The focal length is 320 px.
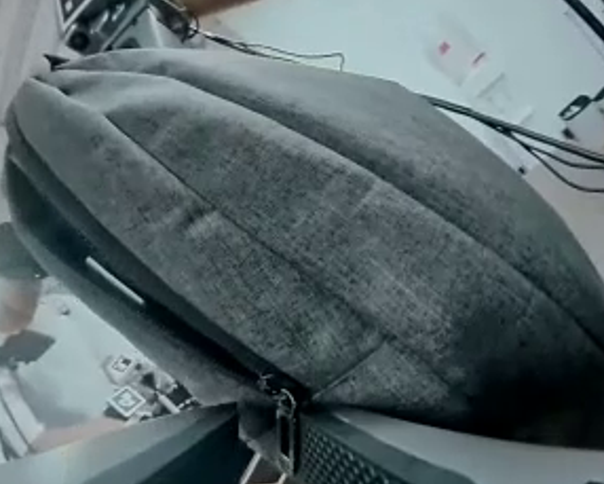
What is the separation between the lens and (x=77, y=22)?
0.693 feet

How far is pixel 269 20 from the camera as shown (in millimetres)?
2084

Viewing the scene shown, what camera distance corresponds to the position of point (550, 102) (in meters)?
1.788

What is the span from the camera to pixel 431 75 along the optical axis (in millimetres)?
2082

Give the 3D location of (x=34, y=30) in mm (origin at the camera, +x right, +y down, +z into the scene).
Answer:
(-1646, -1340, 1378)

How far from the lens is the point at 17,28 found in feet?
4.157

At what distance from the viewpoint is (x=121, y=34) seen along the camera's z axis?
8.59 inches

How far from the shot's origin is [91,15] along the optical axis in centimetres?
21.3

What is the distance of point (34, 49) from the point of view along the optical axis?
1478mm

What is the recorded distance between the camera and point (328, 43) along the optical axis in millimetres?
2052

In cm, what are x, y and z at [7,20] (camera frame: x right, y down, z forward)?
(-167.4, -130.0, 116.5)
